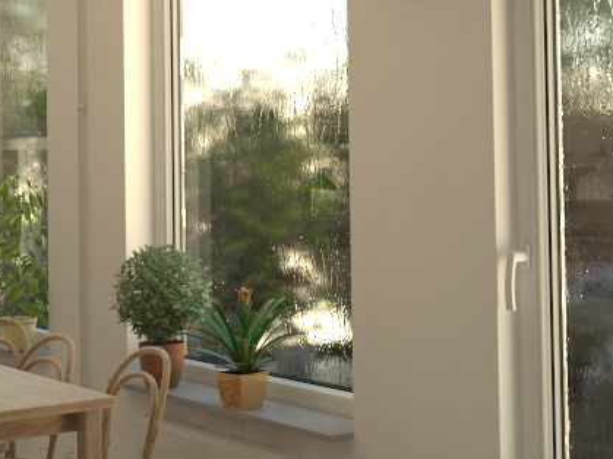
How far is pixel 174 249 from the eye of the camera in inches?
214

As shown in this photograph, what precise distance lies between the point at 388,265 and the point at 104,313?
197cm

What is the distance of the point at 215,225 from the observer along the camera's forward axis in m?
5.16

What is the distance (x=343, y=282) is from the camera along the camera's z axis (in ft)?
14.7

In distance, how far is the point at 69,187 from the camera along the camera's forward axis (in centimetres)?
584

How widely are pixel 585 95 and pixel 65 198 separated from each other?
3065 mm

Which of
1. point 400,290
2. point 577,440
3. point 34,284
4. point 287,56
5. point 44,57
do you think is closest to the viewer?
point 577,440

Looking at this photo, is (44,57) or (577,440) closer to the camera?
(577,440)

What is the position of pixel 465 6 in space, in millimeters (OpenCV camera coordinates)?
(454, -635, 3642)

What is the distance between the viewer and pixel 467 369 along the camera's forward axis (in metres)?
3.71

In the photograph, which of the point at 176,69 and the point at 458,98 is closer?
the point at 458,98

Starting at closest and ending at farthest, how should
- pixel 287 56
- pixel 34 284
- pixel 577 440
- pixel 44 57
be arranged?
pixel 577 440 → pixel 287 56 → pixel 34 284 → pixel 44 57

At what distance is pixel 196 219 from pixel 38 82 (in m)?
1.69

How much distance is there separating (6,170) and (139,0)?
6.01ft

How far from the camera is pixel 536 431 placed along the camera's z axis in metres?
3.61

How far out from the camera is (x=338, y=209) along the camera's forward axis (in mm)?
4482

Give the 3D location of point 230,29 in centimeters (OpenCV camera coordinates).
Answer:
(-30, -78, 502)

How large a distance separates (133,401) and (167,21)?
157 centimetres

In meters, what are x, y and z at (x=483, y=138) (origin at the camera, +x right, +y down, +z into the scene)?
(0.50, -0.26, 3.61)

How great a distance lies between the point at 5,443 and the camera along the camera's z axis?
4.72 meters

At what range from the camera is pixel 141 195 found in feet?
17.9

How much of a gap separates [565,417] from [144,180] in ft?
8.05

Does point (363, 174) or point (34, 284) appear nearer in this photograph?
point (363, 174)
